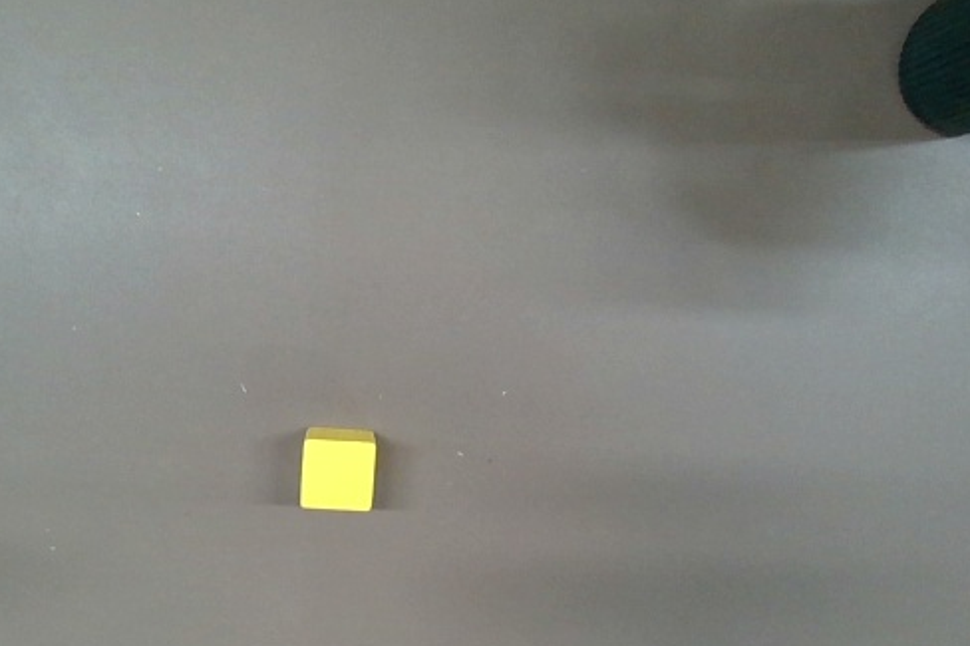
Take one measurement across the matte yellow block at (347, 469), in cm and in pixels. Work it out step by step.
Actual span: about 4.9 cm
Edges: (303, 469), (374, 469)
Span in the image = 374 - 303 = 71 px
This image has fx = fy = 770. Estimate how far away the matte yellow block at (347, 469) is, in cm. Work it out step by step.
Distance from the camera = focal length * actual span / span in the image = 770 * 4.9 / 71 = 53.1 cm
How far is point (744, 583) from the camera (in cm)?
60.3
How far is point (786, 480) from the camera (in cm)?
58.6
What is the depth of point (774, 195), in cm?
54.5
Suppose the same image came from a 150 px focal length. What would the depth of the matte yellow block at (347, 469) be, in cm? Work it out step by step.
Distance from the camera = focal length * actual span / span in the image = 150 * 4.9 / 71 = 10.4 cm
